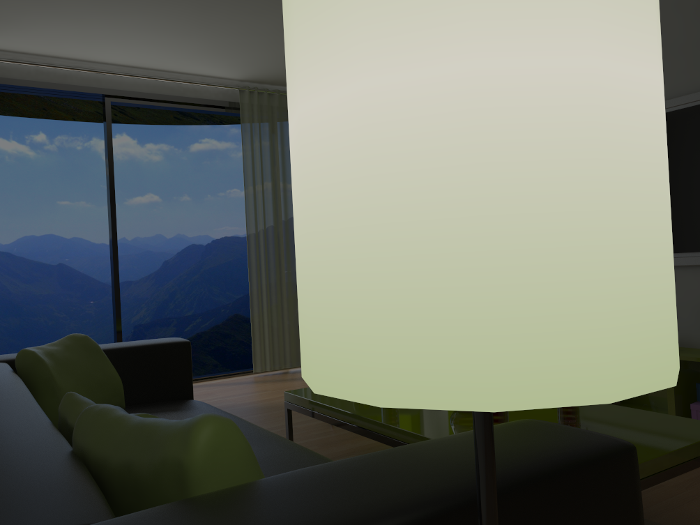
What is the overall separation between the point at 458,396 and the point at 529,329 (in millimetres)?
56

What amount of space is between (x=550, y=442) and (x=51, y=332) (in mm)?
10802

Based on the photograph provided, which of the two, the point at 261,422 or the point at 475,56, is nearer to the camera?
the point at 475,56

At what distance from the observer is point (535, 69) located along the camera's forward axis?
35cm

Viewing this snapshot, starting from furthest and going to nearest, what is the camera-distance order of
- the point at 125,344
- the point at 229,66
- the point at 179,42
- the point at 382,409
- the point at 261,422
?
1. the point at 229,66
2. the point at 179,42
3. the point at 261,422
4. the point at 125,344
5. the point at 382,409

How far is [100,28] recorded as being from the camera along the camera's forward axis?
4.21 meters

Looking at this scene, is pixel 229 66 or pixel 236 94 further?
pixel 236 94

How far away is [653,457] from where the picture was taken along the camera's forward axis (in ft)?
5.75

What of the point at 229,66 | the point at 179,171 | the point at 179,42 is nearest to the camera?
the point at 179,42

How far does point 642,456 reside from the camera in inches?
69.7

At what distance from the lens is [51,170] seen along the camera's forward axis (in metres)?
10.5

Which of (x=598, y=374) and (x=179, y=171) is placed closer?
(x=598, y=374)

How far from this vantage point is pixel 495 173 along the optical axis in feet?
1.15

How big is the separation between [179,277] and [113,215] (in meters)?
6.36

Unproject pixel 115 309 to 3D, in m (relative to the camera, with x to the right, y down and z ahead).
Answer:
(-1.91, 0.39, 5.05)

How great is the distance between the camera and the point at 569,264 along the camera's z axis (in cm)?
35

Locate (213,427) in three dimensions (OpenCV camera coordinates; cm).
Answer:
(-20, 24, 91)

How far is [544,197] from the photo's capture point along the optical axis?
1.16 feet

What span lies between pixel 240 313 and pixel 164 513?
10.8 m

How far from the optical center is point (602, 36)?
0.36m

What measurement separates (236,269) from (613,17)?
11.3 m

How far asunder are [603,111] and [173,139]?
11646 mm

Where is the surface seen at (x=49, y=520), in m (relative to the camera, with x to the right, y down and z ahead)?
(-0.39, 0.34, 0.81)
